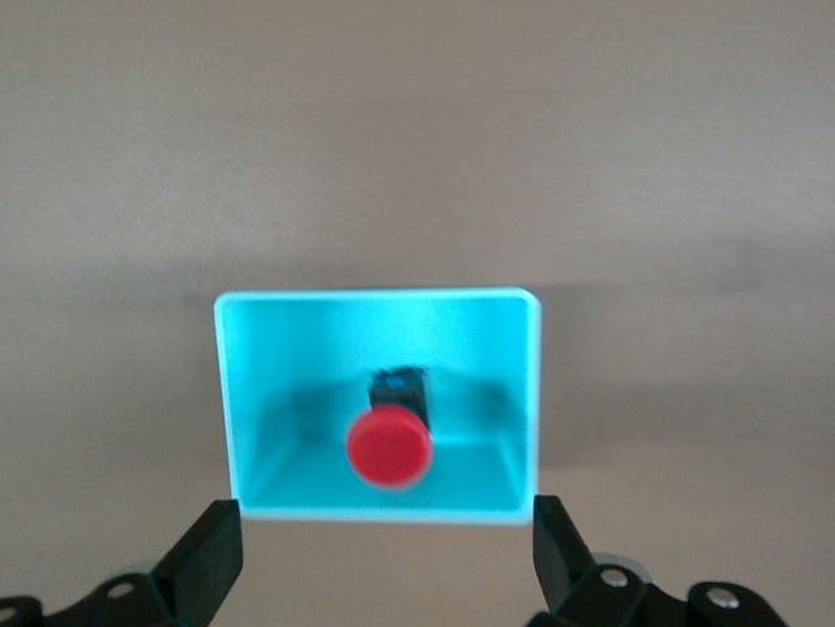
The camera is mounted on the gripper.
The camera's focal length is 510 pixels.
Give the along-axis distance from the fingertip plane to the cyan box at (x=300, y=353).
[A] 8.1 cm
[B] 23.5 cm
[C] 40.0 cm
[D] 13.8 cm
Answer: D
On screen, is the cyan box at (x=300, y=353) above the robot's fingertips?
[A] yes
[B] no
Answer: A
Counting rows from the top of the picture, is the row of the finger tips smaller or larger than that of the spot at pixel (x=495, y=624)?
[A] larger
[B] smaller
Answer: B
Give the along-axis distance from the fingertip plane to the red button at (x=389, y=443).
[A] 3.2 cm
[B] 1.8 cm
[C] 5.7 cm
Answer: C
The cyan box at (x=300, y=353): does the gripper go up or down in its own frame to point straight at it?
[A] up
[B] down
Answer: A
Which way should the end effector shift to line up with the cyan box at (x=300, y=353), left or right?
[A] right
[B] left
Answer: B
